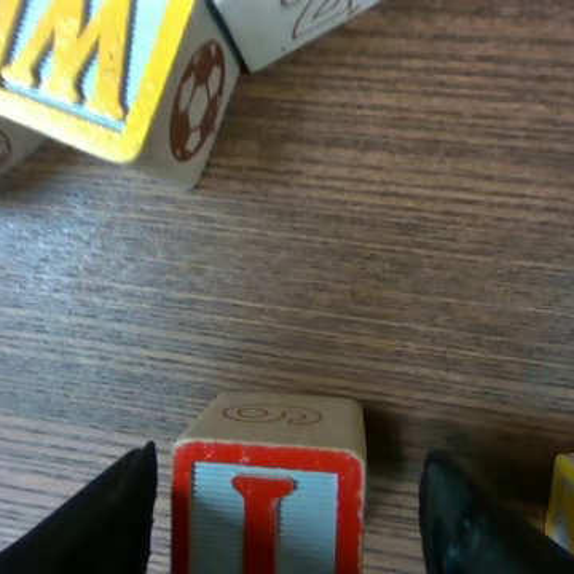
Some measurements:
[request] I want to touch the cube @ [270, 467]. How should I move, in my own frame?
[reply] 3 millimetres to the left, 12 millimetres up and 11 millimetres back
